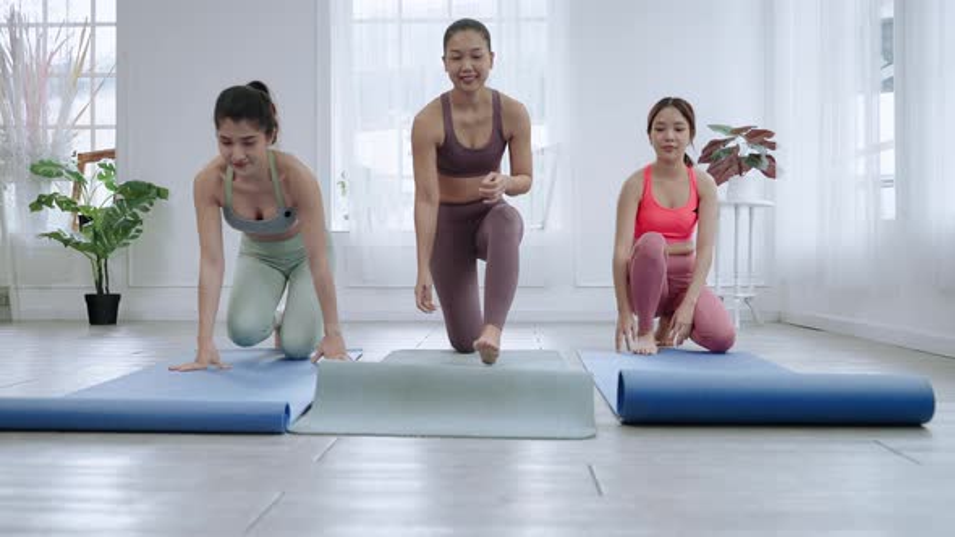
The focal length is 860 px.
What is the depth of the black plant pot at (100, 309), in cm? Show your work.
Edge pixels: (84, 298), (121, 298)
True span: about 22.2 cm
Apparent span = 121 - 84 = 37 px
Depth = focal length * true span / apparent span = 860 * 22.2 / 37 = 516.0 cm
